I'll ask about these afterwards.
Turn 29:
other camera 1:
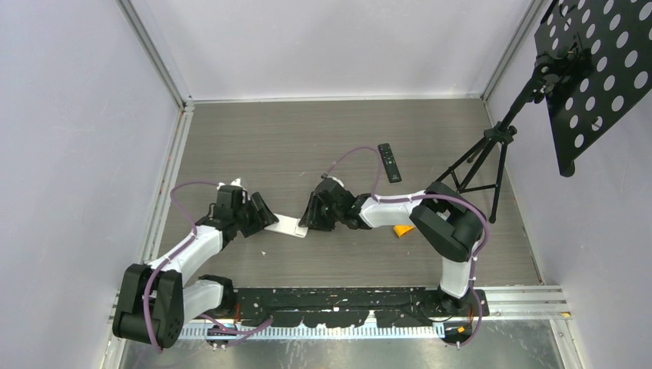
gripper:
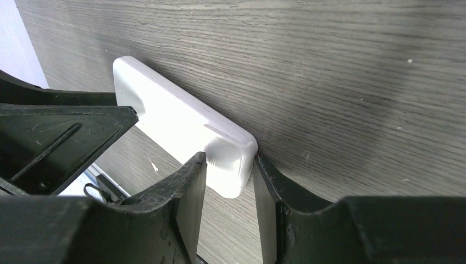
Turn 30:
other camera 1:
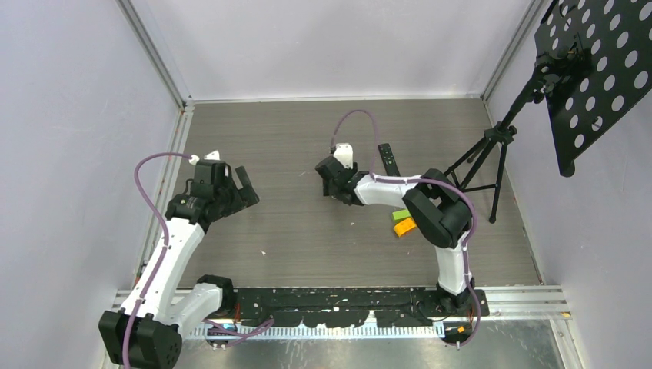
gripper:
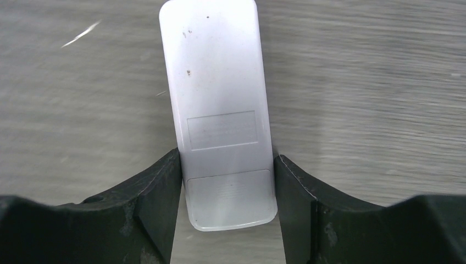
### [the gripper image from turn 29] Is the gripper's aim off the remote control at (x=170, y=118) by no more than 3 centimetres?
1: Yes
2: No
2

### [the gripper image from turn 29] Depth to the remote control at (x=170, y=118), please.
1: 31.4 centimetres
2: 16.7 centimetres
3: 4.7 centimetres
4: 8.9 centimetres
2

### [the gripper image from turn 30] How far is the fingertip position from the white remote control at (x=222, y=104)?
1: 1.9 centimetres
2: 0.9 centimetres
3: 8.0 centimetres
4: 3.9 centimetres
4

